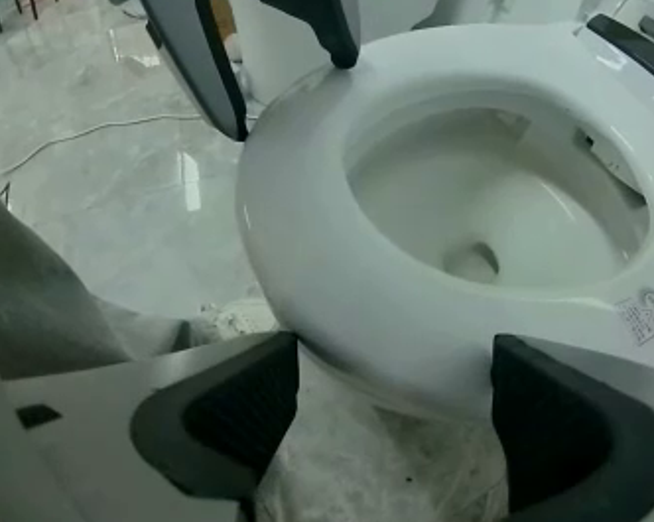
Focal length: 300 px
<question>Tell me how far into the scene the spot at (497, 223) sits, measured from the camera. In mm, please. Use a full sentence.</question>
<answer>The spot at (497, 223) has a depth from the camera of 402 millimeters.</answer>
<question>How far does the spot at (182, 326) sit from the spot at (363, 461)? In mm, please. Use a full sentence.</question>
<answer>Measured in 3D, the distance from the spot at (363, 461) to the spot at (182, 326) is 336 millimeters.</answer>
<question>Can you see whether the spot at (471, 459) or the spot at (182, 326) is farther from the camera? Use a full sentence.</question>
<answer>Seen from the camera, of the spot at (471, 459) and the spot at (182, 326) the further one is the spot at (471, 459).</answer>
<question>Which one's further back, the spot at (262, 329) or the spot at (629, 192)? Use a full sentence.</question>
<answer>Looking at the spot at (262, 329) and the spot at (629, 192), the one further back is the spot at (262, 329).</answer>
